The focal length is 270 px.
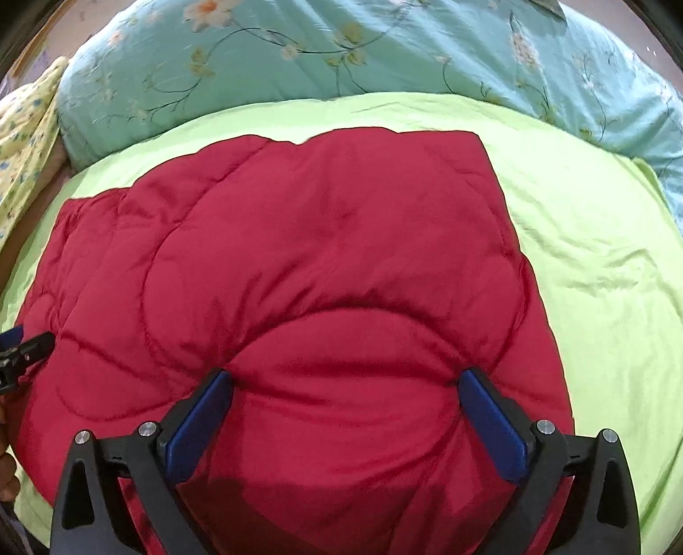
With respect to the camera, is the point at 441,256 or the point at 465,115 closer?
the point at 441,256

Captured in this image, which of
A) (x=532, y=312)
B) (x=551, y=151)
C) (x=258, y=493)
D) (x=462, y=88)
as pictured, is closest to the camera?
(x=258, y=493)

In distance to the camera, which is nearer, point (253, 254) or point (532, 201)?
point (253, 254)

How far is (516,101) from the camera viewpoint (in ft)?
1.070

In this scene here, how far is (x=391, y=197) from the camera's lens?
11.6 centimetres

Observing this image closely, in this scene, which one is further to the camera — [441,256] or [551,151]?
[551,151]

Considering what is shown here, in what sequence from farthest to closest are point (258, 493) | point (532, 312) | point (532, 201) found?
point (532, 201) > point (532, 312) > point (258, 493)

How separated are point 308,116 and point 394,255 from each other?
347mm

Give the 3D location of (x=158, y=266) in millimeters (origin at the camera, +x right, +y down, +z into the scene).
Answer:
(-93, -7, 117)

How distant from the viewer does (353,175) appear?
12.4 cm

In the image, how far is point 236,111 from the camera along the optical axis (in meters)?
0.383

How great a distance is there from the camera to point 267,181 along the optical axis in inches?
5.13

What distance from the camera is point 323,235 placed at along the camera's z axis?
0.113 m

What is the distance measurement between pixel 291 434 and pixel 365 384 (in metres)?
0.034

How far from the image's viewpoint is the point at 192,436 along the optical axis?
6.7 centimetres

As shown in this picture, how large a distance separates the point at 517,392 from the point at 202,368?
0.438 ft

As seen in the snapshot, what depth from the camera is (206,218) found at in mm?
127

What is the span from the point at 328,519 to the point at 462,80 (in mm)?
518

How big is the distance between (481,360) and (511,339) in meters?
0.017

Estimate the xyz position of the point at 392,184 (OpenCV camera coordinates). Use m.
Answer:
(0.023, -0.043, 0.119)

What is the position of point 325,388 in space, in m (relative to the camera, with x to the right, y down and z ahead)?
(-0.006, 0.040, 0.094)

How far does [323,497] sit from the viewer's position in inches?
2.91

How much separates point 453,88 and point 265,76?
0.995ft
